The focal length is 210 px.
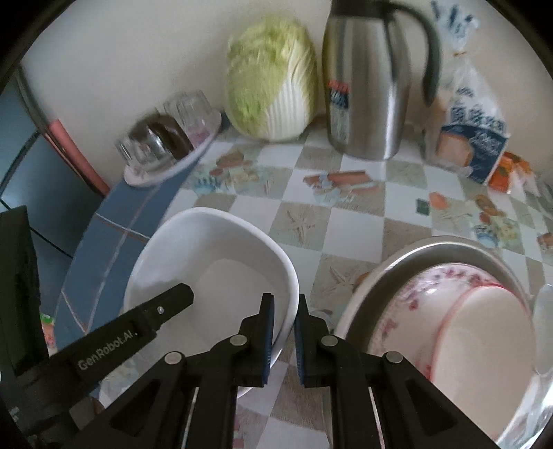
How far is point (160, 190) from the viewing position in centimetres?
34.7

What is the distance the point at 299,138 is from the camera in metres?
0.34

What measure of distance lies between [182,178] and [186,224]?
26.6 centimetres

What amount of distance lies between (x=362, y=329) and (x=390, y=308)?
0.03m

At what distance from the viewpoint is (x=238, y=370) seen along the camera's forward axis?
0.06m

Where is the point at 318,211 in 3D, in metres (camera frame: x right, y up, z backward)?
(0.047, 0.039, -0.256)

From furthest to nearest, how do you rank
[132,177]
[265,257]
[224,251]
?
[132,177] → [224,251] → [265,257]

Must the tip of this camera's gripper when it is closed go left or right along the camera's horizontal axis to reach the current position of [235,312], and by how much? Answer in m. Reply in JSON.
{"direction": "left", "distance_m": 0.036}

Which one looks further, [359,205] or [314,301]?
[359,205]

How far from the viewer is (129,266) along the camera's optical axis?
0.905ft

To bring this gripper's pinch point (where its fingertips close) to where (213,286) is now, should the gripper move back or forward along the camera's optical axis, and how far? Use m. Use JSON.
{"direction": "forward", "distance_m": 0.038}

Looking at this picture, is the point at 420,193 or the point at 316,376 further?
the point at 420,193

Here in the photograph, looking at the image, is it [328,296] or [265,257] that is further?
[328,296]

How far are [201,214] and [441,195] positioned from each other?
11.93 inches

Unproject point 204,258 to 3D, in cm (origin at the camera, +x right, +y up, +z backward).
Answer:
(-5.8, -1.2, -15.7)

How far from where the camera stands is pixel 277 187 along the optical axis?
11.35 inches

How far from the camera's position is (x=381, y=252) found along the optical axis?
0.21 m

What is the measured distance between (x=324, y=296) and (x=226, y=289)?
0.10 m

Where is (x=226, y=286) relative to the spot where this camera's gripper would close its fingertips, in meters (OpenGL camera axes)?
(-0.044, 0.002, -0.036)

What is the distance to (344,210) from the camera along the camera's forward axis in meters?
0.25

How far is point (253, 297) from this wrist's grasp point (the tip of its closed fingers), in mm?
36

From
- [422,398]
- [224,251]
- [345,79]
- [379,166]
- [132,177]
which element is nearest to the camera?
[422,398]

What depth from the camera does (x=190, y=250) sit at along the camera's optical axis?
0.479 feet

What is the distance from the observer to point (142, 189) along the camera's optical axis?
1.211 ft

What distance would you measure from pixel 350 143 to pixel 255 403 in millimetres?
353

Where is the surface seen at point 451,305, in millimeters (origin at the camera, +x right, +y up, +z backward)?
(163, -59, -146)

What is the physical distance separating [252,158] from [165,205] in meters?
0.17
